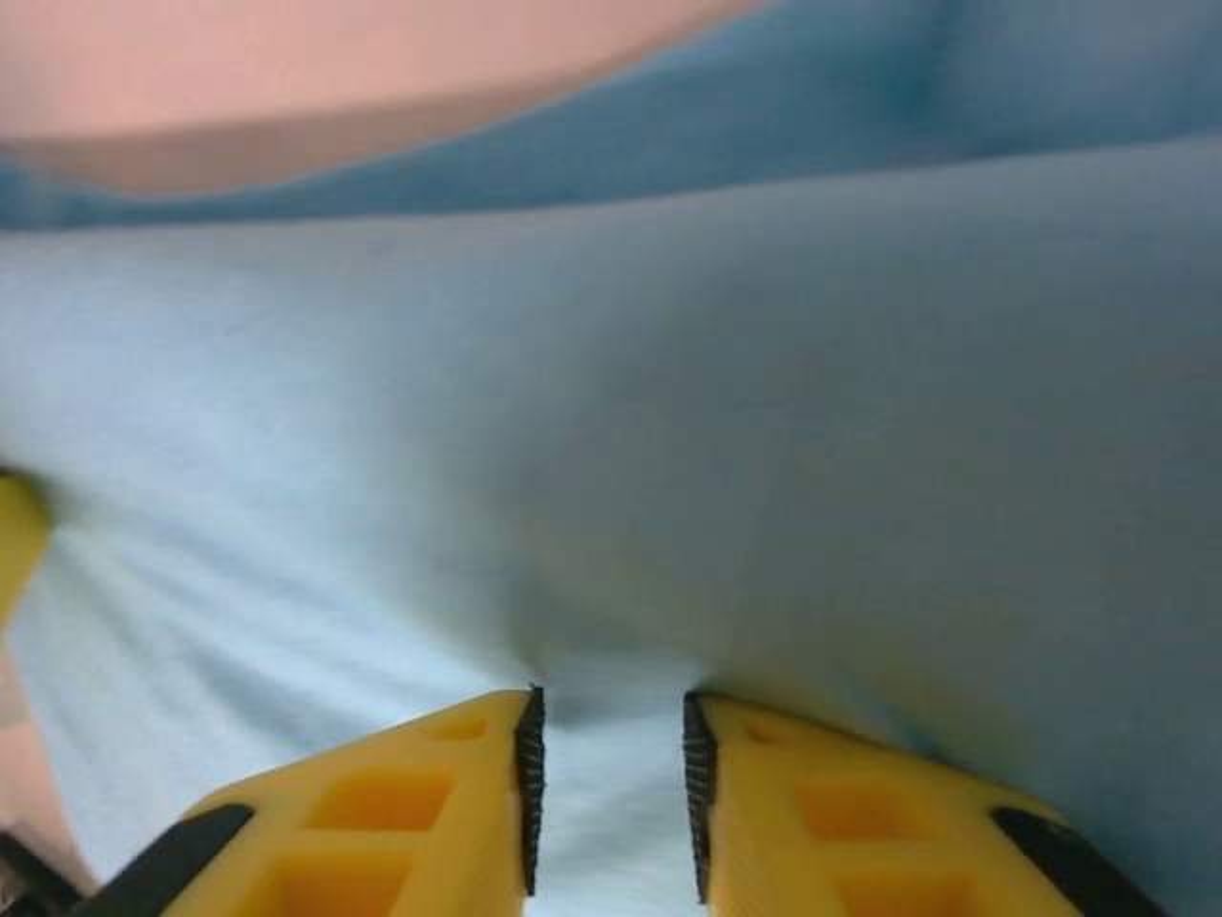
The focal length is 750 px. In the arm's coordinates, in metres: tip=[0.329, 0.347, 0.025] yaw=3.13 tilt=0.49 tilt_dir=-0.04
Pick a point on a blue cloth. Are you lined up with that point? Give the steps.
Blue cloth: at (808, 396)
Spot straight below the gripper: (646, 687)
Gap right in the image ≈ 0.016 m
Gap up in the image ≈ 0.045 m
Image right, in the arm's axes = (cos(yaw), sin(yaw)) = (cos(3.13), sin(3.13)) = (-1.000, 0.012)
Image up, in the arm's axes = (-sin(yaw), cos(yaw)) = (-0.012, -1.000)
Move = gap right * image right + gap up * image up = 0.016 * (-1.000, 0.012) + 0.045 * (-0.012, -1.000) = (-0.017, -0.045) m
Target = tip + move = (0.329, 0.347) + (-0.017, -0.045) = (0.312, 0.302) m
Distance to move = sqrt((-0.017)^2 + (-0.045)^2) = 0.048 m
Lined up (within 0.02 m)? 0.048 >= 0.02, so no
